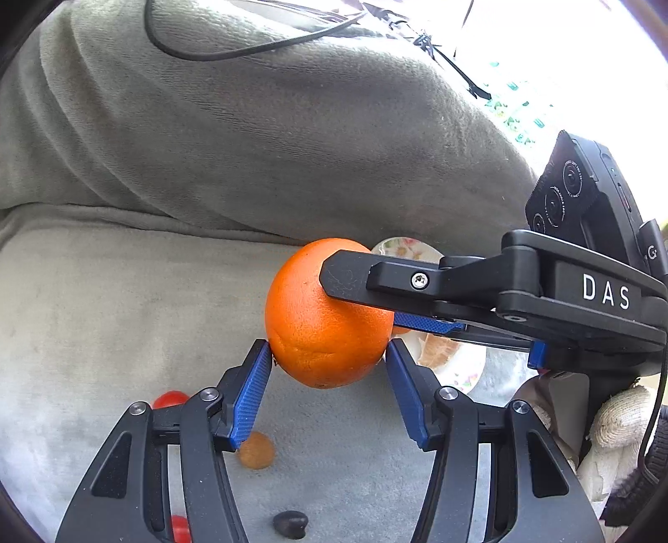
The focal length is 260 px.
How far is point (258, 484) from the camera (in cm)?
12.6
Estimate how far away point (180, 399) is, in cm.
11.9
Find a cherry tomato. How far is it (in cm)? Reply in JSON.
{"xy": [170, 398], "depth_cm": 11.6}
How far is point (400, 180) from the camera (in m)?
0.18
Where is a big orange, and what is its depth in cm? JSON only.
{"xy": [328, 342], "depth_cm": 9.4}
